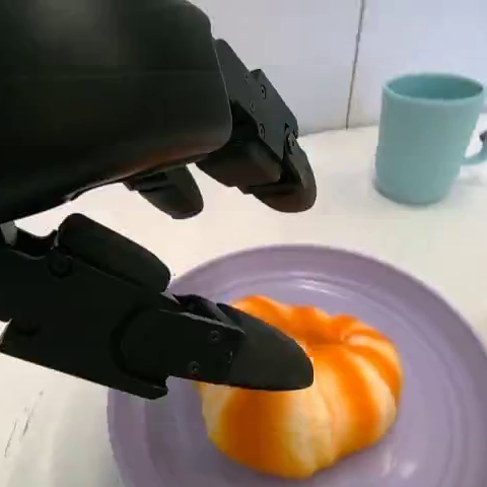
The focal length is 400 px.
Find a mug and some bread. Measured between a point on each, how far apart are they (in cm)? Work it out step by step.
Mug: at (430, 137), depth ≈ 31.4 cm
Bread: at (314, 407), depth ≈ 17.4 cm
Offset in the image plane ≈ 19.7 cm
Depth offset = 31.4 − 17.4 = 14.0 cm
Straight-line distance = √(offset in the image plane² + depth offset²) = √(19.7² + 14.0²) = 24.2 cm
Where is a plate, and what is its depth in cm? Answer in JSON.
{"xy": [456, 336], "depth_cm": 22.9}
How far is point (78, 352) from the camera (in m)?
0.09
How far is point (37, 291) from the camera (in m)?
0.08
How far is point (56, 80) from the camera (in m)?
0.06
